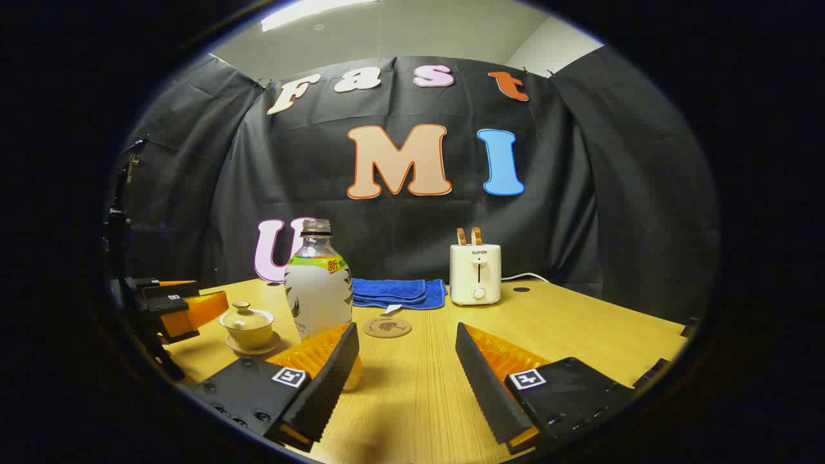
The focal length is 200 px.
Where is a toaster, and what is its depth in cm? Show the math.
Pixel: (476, 272)
Edges: (450, 266), (501, 266)
Apparent span = 501 − 450 = 51 px
Real span ≈ 12.4 cm
Depth = focal length × real span / apparent span = 200 × 12.4 / 51 = 48.6 cm
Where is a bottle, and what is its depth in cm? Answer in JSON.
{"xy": [318, 283], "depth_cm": 14.3}
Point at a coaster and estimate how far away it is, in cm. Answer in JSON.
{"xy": [387, 327], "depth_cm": 37.0}
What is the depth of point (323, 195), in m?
0.722
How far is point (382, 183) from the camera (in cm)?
71.1
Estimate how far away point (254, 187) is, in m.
0.745
